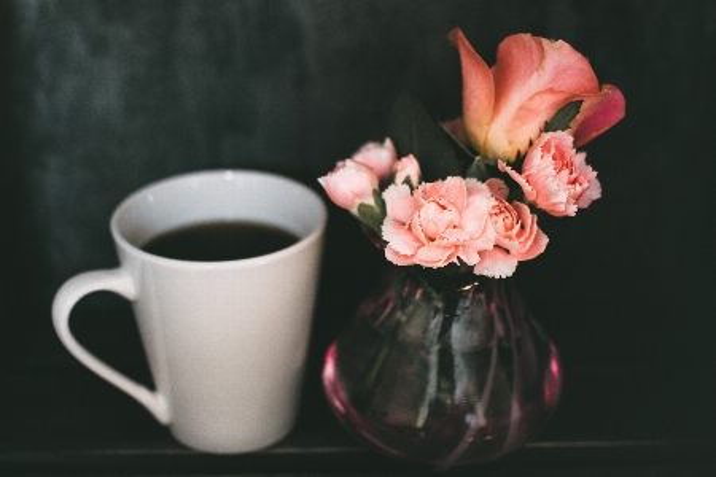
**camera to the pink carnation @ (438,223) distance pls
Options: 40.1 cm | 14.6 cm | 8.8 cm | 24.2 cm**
40.1 cm

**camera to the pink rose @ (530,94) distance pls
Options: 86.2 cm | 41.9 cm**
41.9 cm

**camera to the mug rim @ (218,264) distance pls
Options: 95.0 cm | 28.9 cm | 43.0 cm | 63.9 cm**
43.0 cm

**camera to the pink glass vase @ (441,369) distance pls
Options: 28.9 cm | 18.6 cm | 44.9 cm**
44.9 cm

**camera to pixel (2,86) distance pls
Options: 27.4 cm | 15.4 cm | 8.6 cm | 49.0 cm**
49.0 cm

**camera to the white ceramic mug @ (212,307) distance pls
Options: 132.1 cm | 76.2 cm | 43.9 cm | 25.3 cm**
43.9 cm

